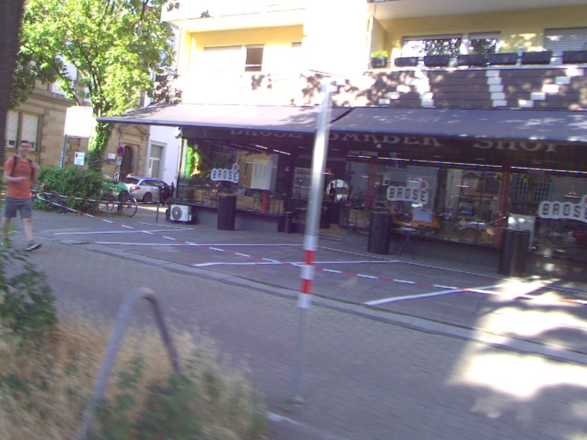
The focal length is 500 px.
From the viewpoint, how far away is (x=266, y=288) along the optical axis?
7444 millimetres

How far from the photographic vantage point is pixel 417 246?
1350 centimetres

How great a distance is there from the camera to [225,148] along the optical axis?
18.5 meters

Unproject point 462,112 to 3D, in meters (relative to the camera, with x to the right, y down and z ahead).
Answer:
(3.59, -2.22, 11.16)

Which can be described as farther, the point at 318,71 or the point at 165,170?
the point at 165,170

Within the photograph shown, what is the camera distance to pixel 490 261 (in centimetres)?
1281

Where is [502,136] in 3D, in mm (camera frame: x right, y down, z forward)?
(3551, -1372, 8958)

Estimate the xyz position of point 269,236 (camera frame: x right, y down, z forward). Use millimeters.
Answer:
(-692, 451, 13864)

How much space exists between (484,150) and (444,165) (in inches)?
252

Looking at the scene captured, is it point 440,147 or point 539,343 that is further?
point 440,147

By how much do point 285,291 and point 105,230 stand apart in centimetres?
649

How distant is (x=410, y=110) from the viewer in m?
11.7

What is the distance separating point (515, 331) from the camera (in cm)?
655

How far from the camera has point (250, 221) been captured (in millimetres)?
15615

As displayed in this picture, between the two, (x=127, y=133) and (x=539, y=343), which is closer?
(x=539, y=343)

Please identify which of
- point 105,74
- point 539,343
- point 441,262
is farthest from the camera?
point 105,74

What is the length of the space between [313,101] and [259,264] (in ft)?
18.2

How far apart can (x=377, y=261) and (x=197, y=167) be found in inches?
308

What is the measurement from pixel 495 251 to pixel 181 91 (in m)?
9.60

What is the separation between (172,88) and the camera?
1498 centimetres

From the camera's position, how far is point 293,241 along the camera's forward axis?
1335 centimetres

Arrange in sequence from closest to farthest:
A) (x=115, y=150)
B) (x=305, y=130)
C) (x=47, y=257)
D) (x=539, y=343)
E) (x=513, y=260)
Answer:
(x=539, y=343), (x=47, y=257), (x=305, y=130), (x=513, y=260), (x=115, y=150)

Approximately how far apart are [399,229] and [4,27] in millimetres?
11750
